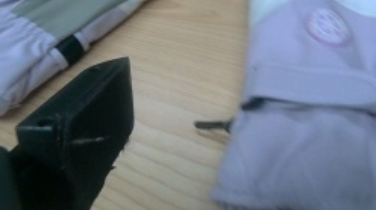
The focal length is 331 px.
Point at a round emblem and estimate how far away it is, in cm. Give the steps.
Pixel: (325, 24)
Edges: (308, 22), (348, 30)
Size in the image = √((348 - 308)² + (30 - 22)²) = 41 px
True size ≈ 2.6 cm
Depth = focal length · true size / size in the image = 331 · 2.6 / 41 = 21.0 cm
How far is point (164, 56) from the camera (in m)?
0.250
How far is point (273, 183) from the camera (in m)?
0.147
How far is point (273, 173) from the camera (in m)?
0.151
